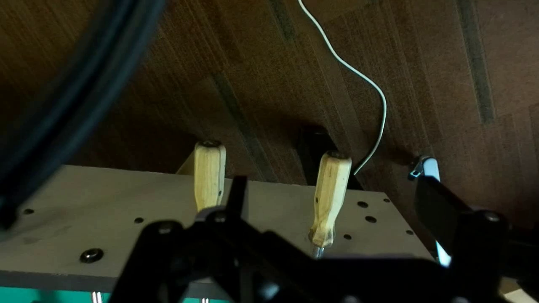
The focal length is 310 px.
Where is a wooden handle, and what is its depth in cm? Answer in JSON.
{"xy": [335, 163], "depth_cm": 35.0}
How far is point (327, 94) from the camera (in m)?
1.18
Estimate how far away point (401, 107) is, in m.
1.22
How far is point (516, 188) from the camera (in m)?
1.38
